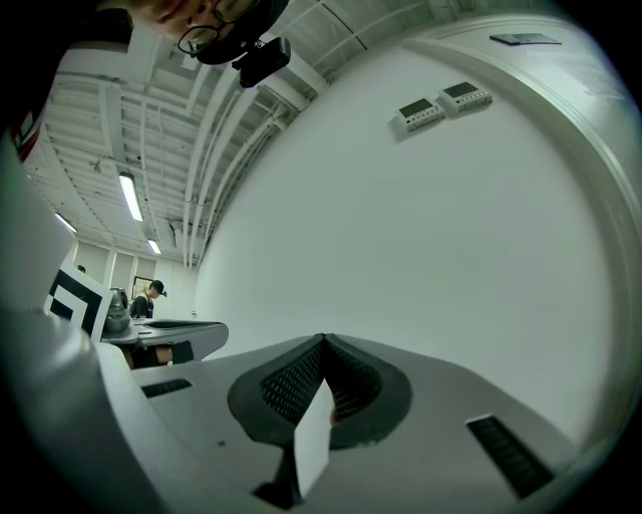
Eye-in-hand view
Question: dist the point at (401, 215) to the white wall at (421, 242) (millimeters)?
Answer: I get 56 mm.

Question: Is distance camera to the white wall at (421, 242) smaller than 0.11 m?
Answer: no

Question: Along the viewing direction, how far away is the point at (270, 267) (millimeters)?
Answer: Looks like 464 mm.

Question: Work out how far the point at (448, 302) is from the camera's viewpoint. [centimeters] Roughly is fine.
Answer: Its depth is about 15 cm.

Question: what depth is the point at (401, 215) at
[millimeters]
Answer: Estimated at 220 mm.

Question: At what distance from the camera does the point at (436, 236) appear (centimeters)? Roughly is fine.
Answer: Approximately 18 cm.

